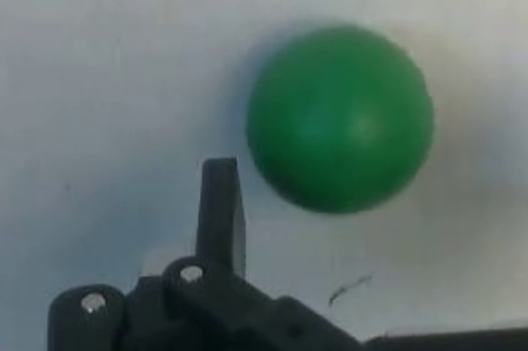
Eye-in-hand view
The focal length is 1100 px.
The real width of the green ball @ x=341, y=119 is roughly 4.3 centimetres.
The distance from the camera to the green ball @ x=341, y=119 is 24.3 centimetres.
